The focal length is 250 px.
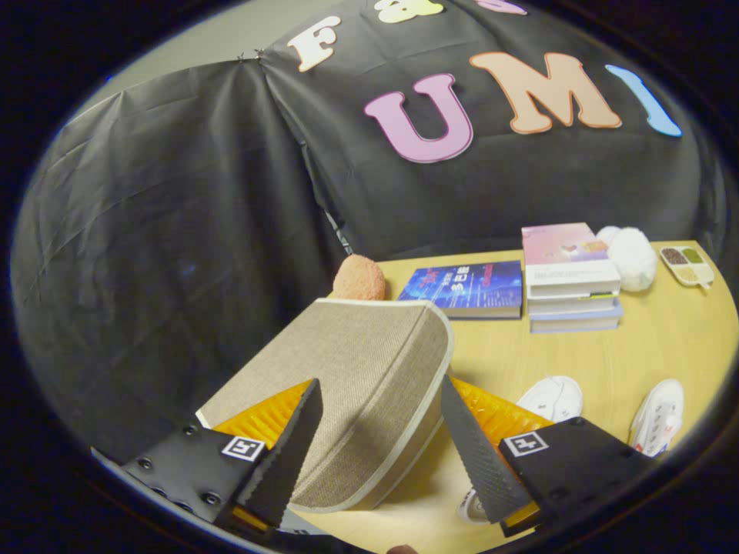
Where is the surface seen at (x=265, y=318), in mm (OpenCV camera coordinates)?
(-346, 154, 774)

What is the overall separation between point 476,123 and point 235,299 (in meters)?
0.903

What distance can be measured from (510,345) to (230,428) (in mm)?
394

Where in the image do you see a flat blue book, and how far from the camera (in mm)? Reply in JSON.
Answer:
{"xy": [469, 288], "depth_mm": 473}

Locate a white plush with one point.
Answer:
(630, 258)

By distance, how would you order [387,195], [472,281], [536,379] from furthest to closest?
1. [387,195]
2. [472,281]
3. [536,379]

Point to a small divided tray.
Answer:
(687, 265)

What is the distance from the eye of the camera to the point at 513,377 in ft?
0.951

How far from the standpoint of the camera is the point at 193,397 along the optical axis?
55.6cm

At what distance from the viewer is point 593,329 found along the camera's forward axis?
0.273 meters

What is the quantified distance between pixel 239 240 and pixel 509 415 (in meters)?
0.807

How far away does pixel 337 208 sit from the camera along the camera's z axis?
93.1cm

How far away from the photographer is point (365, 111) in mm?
638

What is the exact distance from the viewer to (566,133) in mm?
381

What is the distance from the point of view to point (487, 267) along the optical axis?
520 millimetres

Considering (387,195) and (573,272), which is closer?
(573,272)

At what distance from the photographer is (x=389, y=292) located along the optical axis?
68.9 cm

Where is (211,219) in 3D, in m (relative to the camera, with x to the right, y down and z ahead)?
(-0.479, -0.201, 0.637)

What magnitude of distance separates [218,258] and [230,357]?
0.350 meters

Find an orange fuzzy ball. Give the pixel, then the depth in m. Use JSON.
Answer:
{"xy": [359, 278], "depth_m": 0.597}

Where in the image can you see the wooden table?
[657,338]

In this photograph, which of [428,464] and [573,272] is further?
[573,272]
